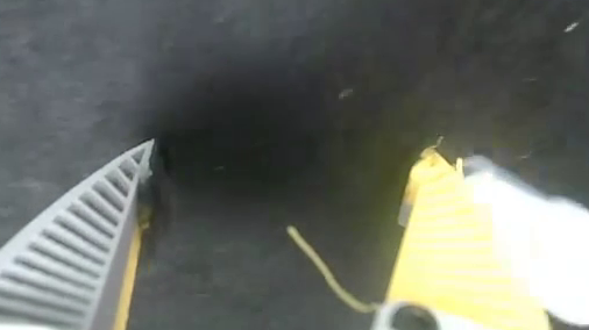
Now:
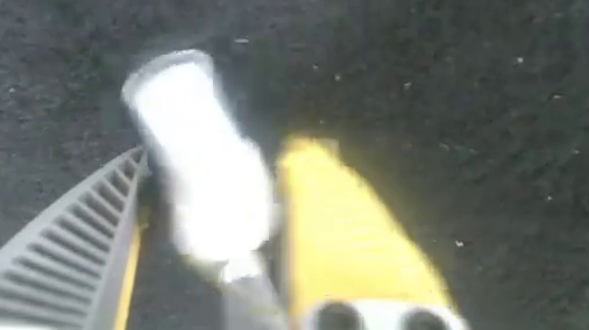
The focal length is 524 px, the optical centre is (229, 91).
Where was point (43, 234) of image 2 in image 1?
on the gripper
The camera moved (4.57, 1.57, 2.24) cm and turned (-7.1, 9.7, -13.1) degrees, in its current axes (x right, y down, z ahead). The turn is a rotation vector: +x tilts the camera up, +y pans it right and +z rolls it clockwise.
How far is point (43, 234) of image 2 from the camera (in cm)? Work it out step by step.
Same point in image 1: it moves with the camera, so can't triangulate
Estimated depth: about 9.8 cm
